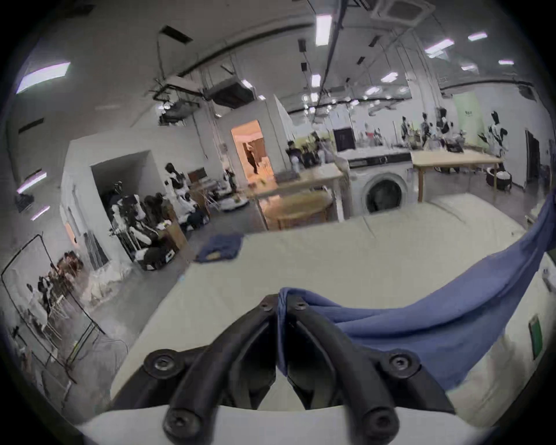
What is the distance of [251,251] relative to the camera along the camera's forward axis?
3.095ft

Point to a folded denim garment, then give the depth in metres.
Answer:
(220, 247), 0.990 metres

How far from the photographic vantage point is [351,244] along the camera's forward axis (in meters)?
0.772

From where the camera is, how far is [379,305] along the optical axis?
421mm

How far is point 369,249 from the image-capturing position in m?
0.690

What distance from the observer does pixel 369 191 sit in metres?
1.153

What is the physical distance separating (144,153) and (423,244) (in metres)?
5.330

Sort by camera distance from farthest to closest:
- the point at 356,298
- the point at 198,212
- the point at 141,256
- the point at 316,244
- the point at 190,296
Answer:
the point at 198,212
the point at 141,256
the point at 316,244
the point at 190,296
the point at 356,298

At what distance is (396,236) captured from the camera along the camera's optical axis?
704mm

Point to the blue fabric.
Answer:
[421,318]

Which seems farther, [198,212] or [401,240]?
[198,212]

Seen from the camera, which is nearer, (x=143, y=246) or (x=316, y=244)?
(x=316, y=244)

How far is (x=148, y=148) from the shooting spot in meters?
3.185

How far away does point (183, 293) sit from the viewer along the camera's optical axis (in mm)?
684

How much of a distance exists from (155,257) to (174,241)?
0.481 m

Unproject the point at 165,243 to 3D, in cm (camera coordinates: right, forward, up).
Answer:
(-187.4, 232.9, -33.9)

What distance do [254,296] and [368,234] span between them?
651 millimetres

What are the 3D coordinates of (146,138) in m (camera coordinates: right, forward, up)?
(-3.527, 3.109, 2.287)

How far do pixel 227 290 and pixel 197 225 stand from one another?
302.3 centimetres
